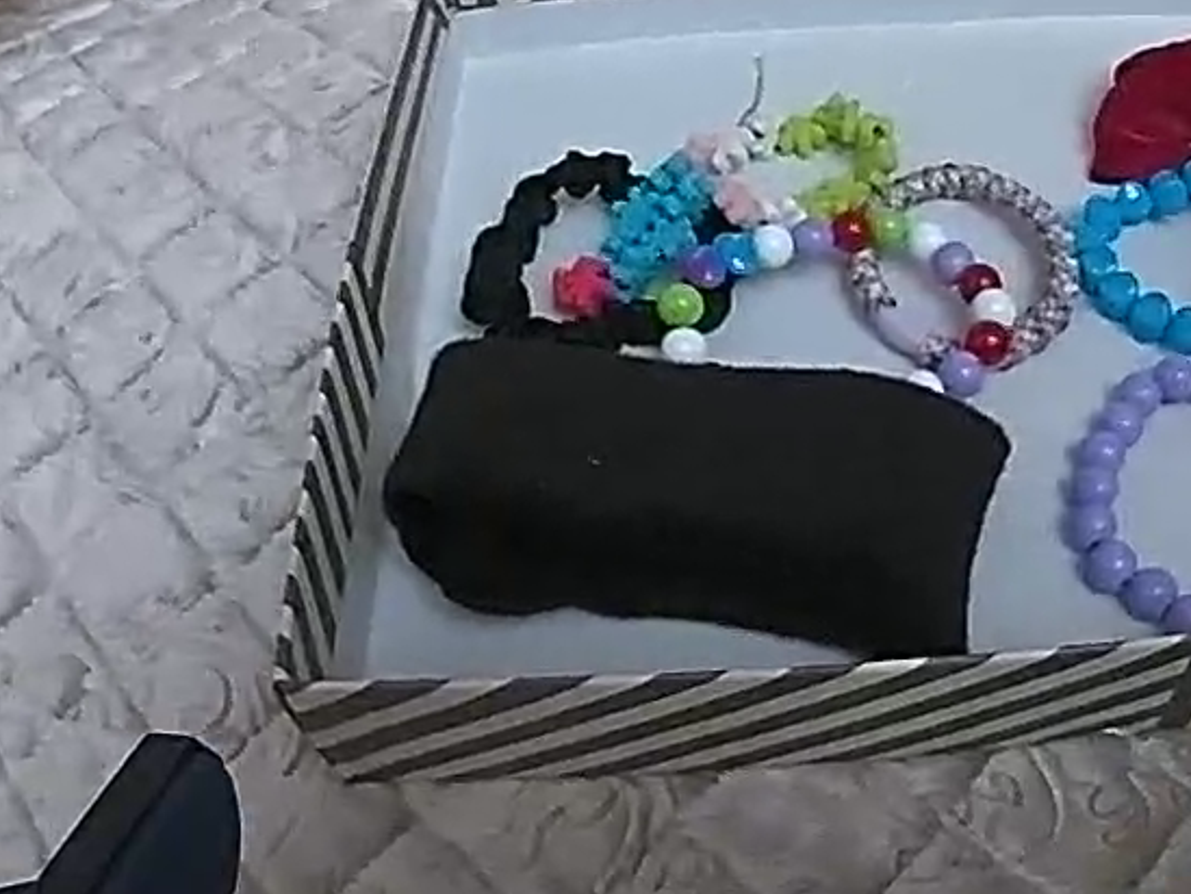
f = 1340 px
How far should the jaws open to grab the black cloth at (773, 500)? 1.8 inches
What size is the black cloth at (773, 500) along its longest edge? 4.1 inches
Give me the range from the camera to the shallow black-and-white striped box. 8.3 inches
